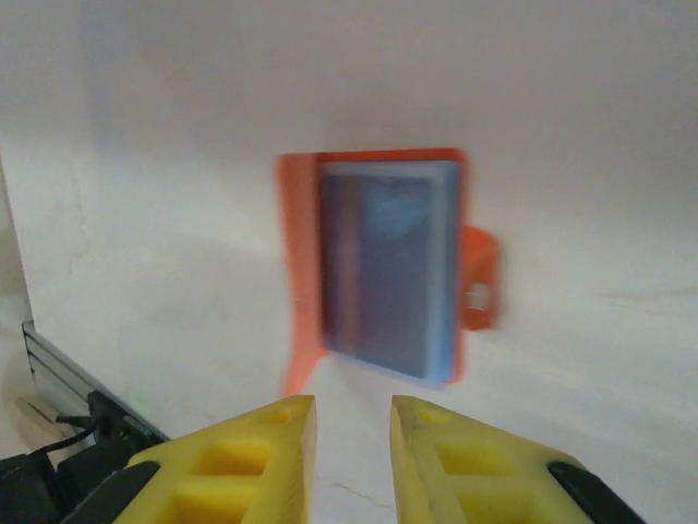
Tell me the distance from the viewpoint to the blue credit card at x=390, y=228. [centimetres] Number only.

18

